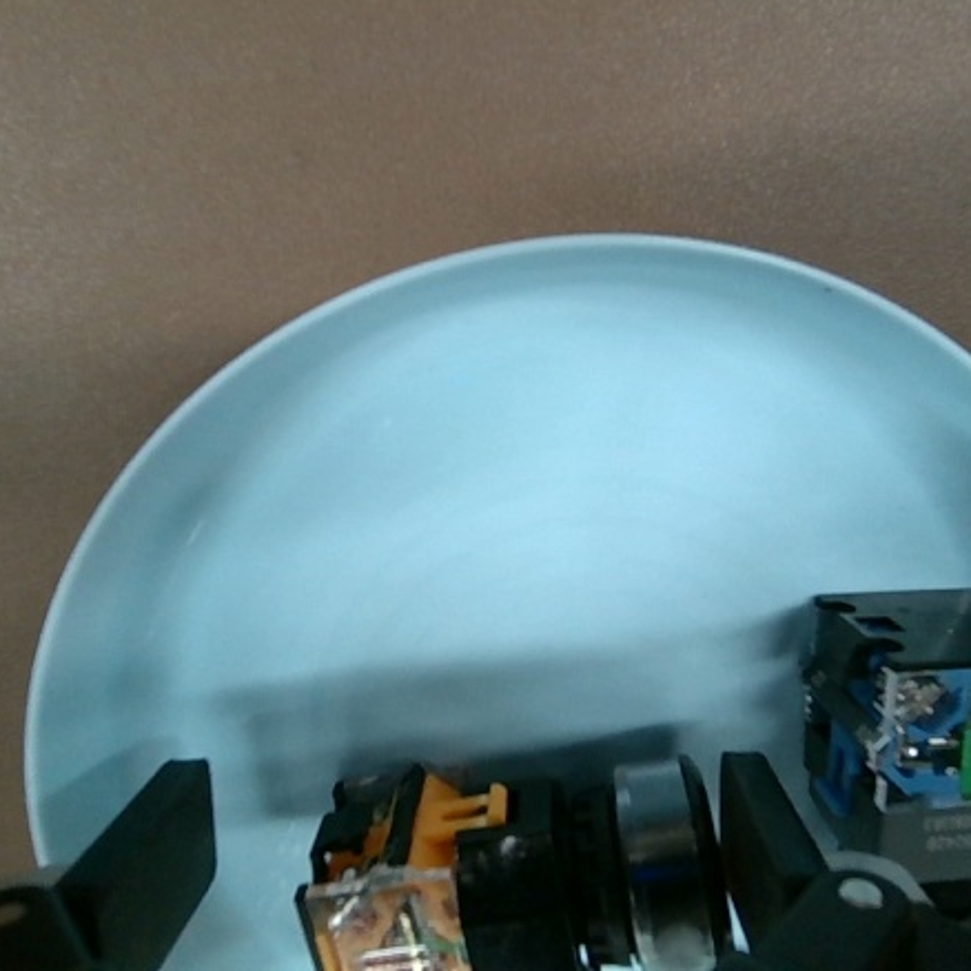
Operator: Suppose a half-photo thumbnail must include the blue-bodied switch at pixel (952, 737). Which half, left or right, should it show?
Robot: Right.
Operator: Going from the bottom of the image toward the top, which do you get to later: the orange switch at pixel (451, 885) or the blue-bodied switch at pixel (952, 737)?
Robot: The blue-bodied switch.
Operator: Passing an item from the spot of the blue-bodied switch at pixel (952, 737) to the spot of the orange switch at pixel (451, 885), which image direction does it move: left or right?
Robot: Left.
